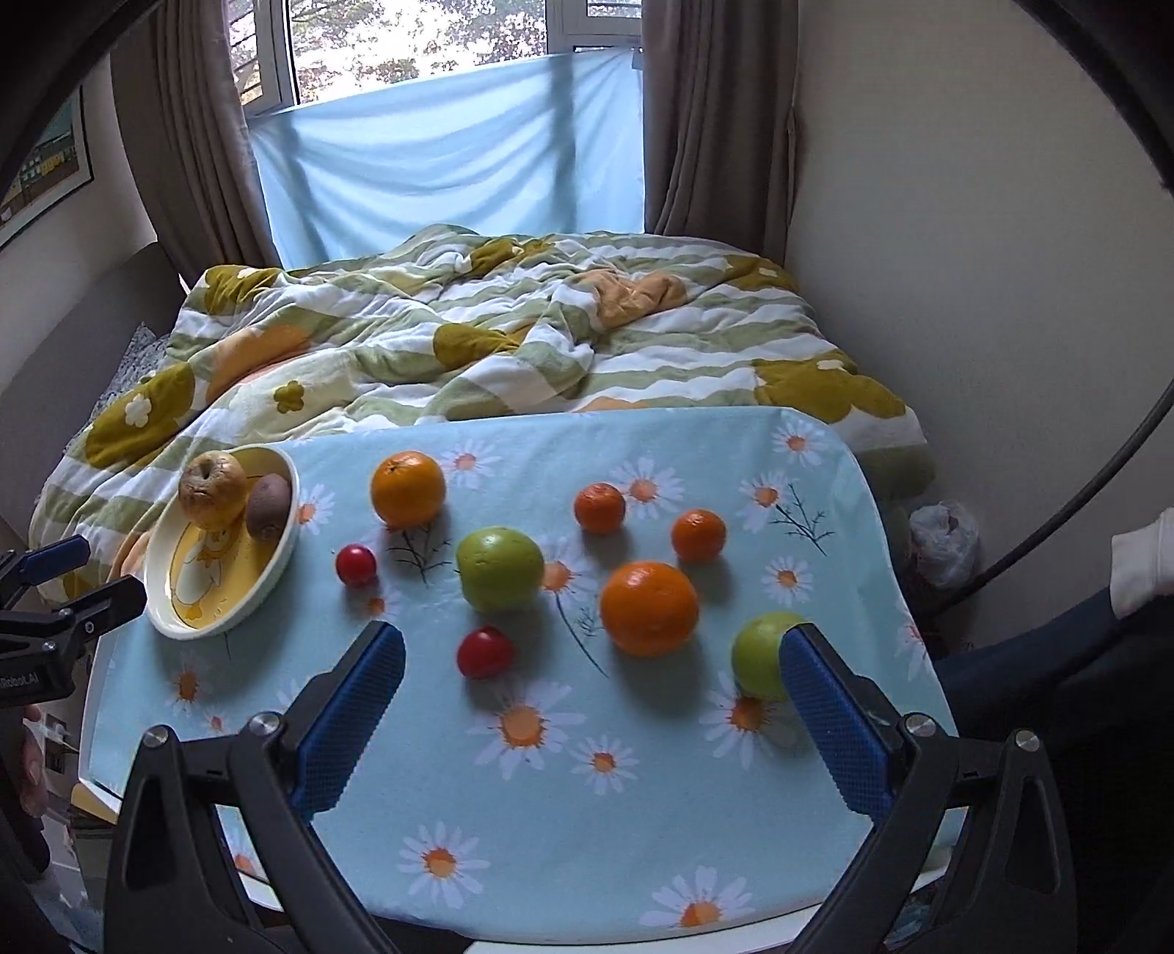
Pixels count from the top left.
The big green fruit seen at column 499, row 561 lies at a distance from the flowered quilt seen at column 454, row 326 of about 63 centimetres.
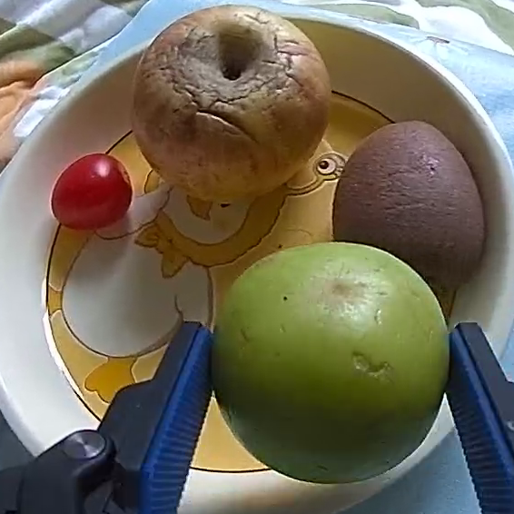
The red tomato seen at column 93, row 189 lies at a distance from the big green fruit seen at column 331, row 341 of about 14 centimetres.
